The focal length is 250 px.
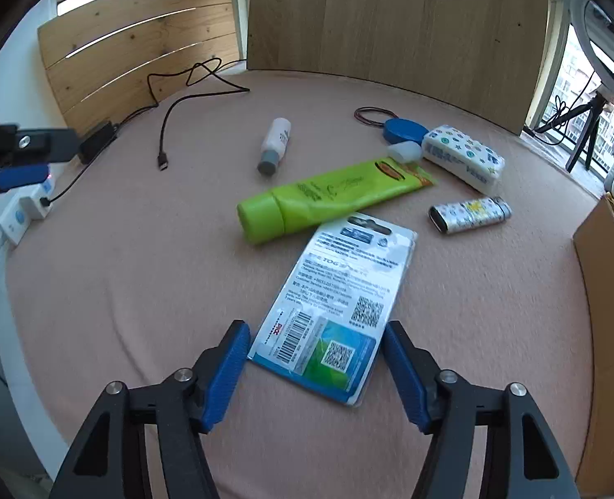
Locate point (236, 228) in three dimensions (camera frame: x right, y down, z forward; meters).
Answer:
(-0.046, -0.014, 0.160)

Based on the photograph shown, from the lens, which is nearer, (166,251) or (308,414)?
(308,414)

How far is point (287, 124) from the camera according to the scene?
0.214 meters

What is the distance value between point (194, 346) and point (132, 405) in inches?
2.27

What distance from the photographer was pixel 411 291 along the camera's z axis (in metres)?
0.130

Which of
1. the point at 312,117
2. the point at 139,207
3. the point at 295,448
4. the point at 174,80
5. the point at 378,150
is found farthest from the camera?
the point at 174,80

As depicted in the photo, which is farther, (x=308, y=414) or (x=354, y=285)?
(x=354, y=285)

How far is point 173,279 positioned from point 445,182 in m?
0.217

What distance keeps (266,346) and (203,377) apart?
0.142ft

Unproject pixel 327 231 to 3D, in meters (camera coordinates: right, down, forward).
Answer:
(0.012, -0.011, 0.147)

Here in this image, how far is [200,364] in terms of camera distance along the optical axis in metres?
0.079

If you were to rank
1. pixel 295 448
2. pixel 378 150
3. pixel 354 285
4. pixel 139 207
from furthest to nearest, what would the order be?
pixel 378 150, pixel 139 207, pixel 354 285, pixel 295 448

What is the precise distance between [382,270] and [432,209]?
0.067 m

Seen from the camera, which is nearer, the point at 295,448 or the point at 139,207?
the point at 295,448

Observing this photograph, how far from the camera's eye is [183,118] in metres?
0.287

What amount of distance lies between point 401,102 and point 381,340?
1.091 feet

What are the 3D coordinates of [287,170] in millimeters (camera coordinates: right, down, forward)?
(-16, -63, 195)

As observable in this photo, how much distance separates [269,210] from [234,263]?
37mm

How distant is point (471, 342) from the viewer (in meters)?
0.110

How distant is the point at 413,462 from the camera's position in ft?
0.252

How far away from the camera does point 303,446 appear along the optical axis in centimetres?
8.6

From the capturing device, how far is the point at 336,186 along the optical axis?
0.534ft

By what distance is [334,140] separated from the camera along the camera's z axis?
0.732 feet
